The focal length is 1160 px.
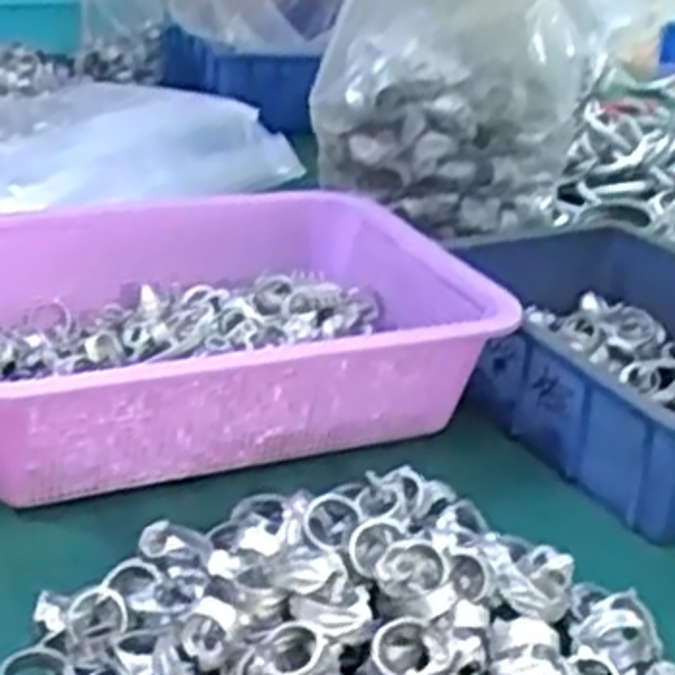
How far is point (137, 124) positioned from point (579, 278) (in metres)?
0.32

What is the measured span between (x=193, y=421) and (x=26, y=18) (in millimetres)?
831

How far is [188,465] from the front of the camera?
0.57m

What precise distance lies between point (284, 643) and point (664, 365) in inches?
14.27

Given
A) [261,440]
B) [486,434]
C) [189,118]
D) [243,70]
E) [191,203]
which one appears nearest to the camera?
[261,440]

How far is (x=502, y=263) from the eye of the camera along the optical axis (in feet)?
2.48

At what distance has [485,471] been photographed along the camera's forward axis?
0.62m

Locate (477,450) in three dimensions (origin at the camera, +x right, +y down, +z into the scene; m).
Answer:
(0.077, 0.062, 0.635)

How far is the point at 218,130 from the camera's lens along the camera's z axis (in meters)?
0.81

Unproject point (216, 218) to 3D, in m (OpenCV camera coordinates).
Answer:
(-0.076, -0.075, 0.731)

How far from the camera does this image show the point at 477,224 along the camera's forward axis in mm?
790

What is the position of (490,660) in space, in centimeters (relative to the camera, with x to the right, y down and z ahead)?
(5.7, 11.9, 42.9)

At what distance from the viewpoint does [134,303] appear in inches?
28.21

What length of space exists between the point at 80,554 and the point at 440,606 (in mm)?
167

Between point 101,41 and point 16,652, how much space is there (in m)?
0.86

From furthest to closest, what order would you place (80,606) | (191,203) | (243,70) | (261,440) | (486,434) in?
(243,70), (191,203), (486,434), (261,440), (80,606)

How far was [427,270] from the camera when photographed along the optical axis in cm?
66.9

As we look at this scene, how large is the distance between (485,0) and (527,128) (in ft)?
0.33

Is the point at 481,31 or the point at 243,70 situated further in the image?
the point at 243,70

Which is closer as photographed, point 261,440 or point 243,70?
point 261,440

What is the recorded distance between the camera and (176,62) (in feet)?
4.02

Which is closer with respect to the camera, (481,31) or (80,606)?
(80,606)

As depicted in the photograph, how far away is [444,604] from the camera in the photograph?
43.2 cm
